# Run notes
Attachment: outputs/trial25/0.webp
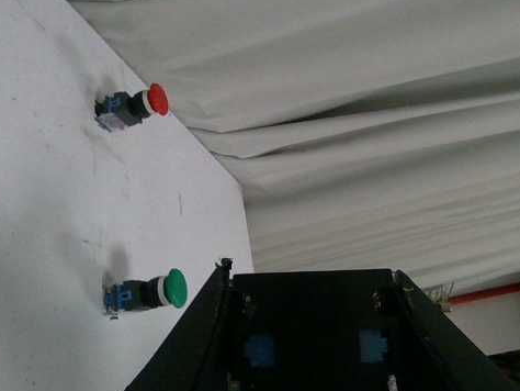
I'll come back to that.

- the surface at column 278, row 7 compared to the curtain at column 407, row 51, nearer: the surface at column 278, row 7
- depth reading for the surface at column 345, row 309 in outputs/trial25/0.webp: 85 millimeters
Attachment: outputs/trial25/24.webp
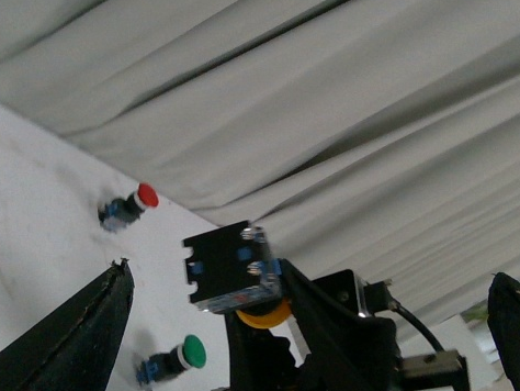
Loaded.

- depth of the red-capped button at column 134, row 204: 584 millimeters
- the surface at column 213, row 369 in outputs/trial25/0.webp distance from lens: 72 millimeters
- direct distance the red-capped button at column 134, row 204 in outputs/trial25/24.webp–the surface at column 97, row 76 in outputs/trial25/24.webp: 173 millimeters
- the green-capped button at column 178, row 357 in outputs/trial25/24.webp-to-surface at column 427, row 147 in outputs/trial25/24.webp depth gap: 388 millimeters
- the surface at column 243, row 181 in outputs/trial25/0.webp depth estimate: 991 millimeters
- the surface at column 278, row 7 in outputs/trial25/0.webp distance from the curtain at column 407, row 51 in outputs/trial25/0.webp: 217 millimeters
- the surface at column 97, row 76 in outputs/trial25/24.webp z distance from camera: 496 millimeters
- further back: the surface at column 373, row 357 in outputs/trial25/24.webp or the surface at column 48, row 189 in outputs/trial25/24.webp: the surface at column 48, row 189 in outputs/trial25/24.webp
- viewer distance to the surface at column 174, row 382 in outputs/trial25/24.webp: 552 millimeters
